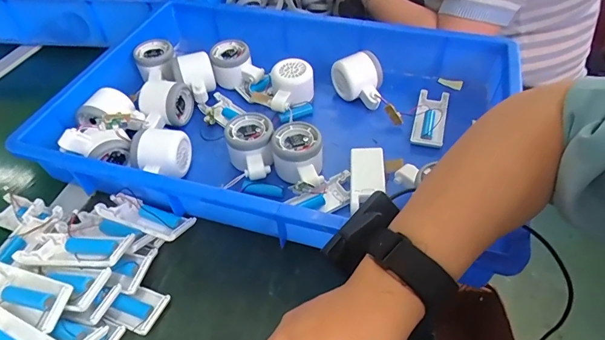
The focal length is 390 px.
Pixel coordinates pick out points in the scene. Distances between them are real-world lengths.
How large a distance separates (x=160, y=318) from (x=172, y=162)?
0.17 m

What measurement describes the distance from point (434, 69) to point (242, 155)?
1.064 ft

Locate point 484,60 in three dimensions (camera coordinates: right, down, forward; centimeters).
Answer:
(25.5, -15.2, 54.8)

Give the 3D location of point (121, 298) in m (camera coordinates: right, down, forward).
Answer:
(-0.171, 0.122, 0.373)

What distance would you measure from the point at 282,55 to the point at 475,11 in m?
0.33

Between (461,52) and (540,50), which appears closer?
(461,52)

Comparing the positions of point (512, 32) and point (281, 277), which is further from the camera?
point (512, 32)

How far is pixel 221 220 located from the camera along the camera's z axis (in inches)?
17.09

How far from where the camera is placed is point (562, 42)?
28.43 inches

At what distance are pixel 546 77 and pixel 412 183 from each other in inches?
20.55

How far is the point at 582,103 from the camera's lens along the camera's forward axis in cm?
26.4

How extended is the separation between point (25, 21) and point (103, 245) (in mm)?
618

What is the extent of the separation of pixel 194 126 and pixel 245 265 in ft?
0.75

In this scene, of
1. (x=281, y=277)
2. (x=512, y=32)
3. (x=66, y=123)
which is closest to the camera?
(x=281, y=277)

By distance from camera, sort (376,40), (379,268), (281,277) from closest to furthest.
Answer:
(379,268) < (281,277) < (376,40)

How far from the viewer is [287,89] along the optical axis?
1.726ft

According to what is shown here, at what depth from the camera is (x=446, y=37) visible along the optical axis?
54.9cm

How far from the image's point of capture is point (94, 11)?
0.71m

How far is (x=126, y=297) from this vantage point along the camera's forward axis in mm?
373

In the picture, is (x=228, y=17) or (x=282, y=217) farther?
(x=228, y=17)

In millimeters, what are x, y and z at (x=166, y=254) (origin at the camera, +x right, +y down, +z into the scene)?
(-145, 90, 418)

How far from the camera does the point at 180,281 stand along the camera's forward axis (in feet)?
1.30

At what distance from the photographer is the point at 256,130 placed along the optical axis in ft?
1.54
